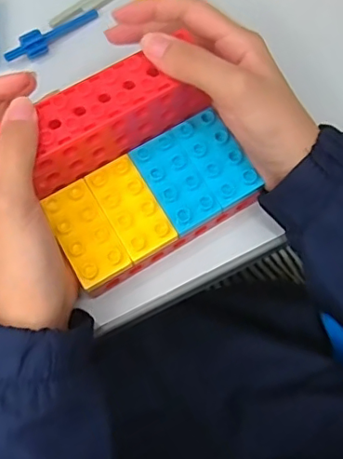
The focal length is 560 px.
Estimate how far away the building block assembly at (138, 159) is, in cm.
33.3
